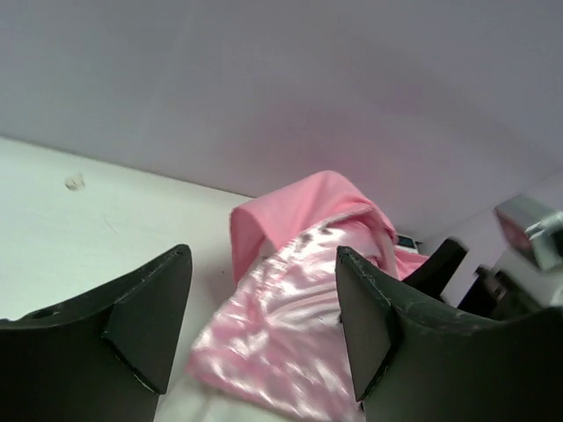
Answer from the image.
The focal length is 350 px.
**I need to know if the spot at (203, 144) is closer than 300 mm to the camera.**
Nope.

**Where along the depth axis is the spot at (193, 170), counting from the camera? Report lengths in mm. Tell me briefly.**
The scene depth at the spot at (193, 170) is 610 mm.

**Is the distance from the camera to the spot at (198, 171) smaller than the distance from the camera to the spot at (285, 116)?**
Nope.

